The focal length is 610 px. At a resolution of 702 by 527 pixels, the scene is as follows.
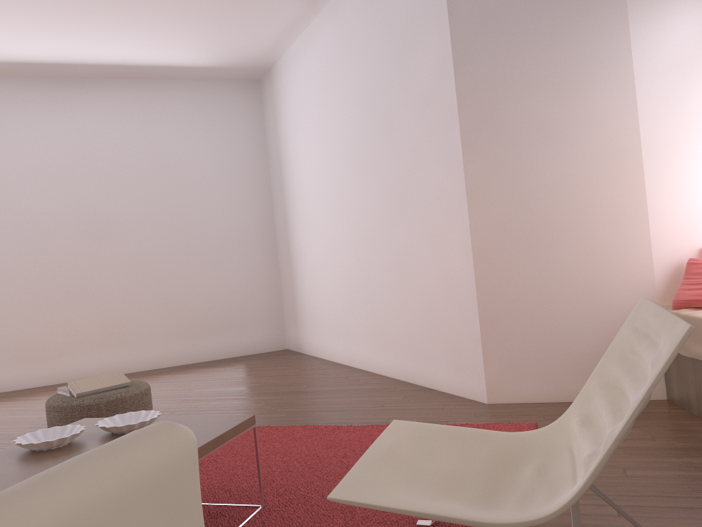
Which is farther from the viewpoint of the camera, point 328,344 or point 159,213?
point 159,213

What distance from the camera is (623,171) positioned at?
349cm

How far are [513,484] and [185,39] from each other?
210 inches

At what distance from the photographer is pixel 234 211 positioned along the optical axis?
713 centimetres

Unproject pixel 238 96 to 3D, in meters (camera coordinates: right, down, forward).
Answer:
(-1.33, -1.98, 7.20)

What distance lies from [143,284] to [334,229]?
2447mm

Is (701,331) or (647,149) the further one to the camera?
(647,149)

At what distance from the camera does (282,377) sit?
5414mm

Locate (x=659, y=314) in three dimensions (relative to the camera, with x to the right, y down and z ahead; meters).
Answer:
(0.79, 0.13, 1.55)

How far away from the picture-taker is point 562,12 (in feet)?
11.7

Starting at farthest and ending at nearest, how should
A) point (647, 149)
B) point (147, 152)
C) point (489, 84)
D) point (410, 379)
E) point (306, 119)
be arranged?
point (147, 152) → point (306, 119) → point (410, 379) → point (489, 84) → point (647, 149)

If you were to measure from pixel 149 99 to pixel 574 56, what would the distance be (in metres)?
4.89

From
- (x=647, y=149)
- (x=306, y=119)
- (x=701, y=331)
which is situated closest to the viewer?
(x=701, y=331)

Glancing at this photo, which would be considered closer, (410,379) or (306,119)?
(410,379)

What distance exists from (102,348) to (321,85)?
3.65 metres

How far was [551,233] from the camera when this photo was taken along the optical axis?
3.62m

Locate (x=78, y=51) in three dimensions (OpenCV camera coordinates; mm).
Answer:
(-2624, -2036, 5853)

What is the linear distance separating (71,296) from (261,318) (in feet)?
6.79

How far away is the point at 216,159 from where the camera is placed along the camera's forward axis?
279 inches

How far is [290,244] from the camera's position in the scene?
6.87 meters

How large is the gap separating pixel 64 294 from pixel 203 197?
71.7 inches

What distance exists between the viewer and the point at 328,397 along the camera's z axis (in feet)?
14.5

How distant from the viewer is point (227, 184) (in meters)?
7.12
